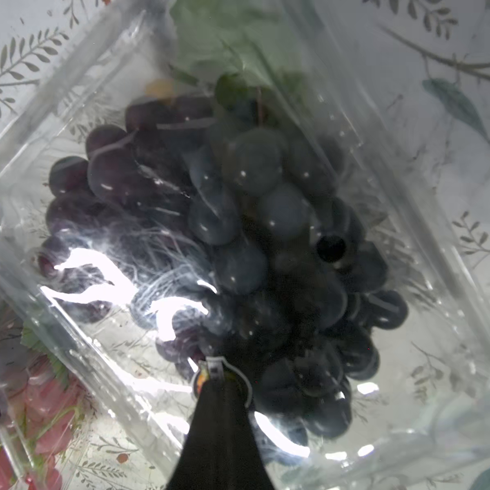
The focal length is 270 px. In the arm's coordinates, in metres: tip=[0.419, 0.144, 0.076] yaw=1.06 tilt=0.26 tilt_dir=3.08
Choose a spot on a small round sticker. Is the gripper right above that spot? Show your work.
Small round sticker: at (200, 379)
Spot straight below the gripper: (239, 307)
Gap right in the image ≈ -0.009 m
Gap up in the image ≈ 0.008 m (measured in the arm's xy plane; from this camera angle, the point appears below the landing spot)
Image right, in the arm's axes = (cos(yaw), sin(yaw)) = (cos(1.06), sin(1.06)) = (0.489, 0.872)
Image up, in the arm's axes = (-sin(yaw), cos(yaw)) = (-0.872, 0.489)
Move = gap right * image right + gap up * image up = -0.009 * (0.489, 0.872) + 0.008 * (-0.872, 0.489) = (-0.011, -0.004) m
New position = tip + move = (0.419, 0.144) + (-0.011, -0.004) = (0.408, 0.140) m
Distance to move = sqrt((-0.011)^2 + (-0.004)^2) = 0.012 m
Lined up (within 0.02 m)? 0.012 < 0.02, so yes
